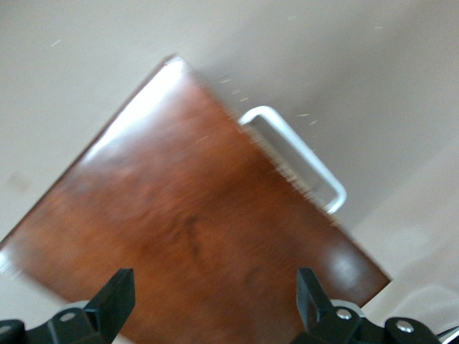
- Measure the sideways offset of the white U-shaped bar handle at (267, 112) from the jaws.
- right 5.0 cm
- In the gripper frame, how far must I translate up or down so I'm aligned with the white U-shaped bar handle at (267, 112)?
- up 11.9 cm
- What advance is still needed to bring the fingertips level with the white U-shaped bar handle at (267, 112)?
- approx. 16.1 cm
